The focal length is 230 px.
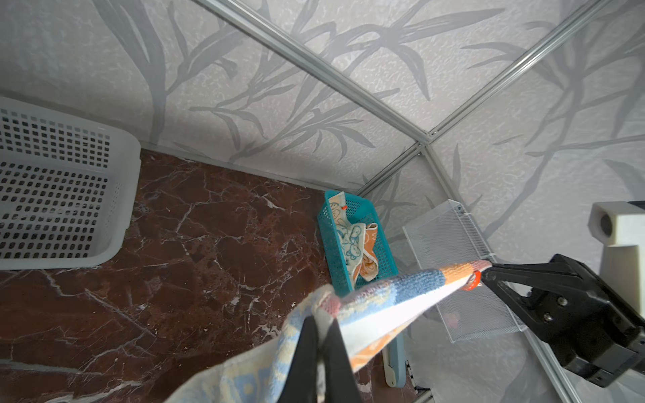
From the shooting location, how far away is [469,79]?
2.315 ft

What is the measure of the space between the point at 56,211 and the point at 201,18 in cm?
42.8

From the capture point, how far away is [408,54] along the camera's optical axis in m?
0.591

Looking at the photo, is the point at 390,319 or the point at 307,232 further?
the point at 307,232

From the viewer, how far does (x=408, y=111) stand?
75.3 centimetres

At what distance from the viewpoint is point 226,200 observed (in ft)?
2.118

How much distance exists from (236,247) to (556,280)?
59.0cm

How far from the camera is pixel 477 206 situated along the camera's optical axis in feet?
2.413

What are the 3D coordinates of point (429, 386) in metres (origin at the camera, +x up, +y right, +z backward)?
(-0.585, 0.363, -0.761)

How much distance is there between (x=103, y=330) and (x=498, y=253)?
3.118 ft

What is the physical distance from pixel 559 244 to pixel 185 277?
3.024 feet

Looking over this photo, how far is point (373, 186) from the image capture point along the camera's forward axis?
104.5 centimetres

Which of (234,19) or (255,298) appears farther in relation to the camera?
(255,298)

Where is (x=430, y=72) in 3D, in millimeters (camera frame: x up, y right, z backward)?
(344, 314, -651)

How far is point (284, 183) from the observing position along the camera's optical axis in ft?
2.699

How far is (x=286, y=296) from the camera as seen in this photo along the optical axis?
61.6cm

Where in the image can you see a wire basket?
(454, 244)

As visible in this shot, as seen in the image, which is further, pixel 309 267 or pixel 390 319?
pixel 309 267
